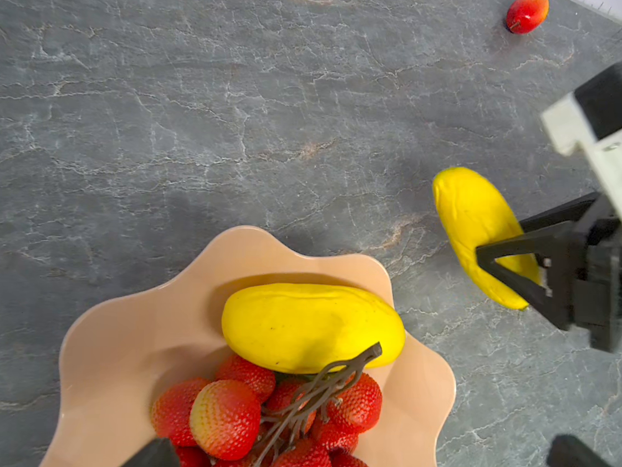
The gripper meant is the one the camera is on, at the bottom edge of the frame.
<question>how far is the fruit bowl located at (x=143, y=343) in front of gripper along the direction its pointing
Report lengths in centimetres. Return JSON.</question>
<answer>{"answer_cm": 12.1}</answer>
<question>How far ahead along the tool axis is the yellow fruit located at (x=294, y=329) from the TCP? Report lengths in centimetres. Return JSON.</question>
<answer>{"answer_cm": 12.4}</answer>
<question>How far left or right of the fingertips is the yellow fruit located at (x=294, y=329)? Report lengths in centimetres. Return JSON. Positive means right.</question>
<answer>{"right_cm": -3.4}</answer>
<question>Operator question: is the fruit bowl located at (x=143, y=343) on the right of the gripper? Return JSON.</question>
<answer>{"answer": false}</answer>
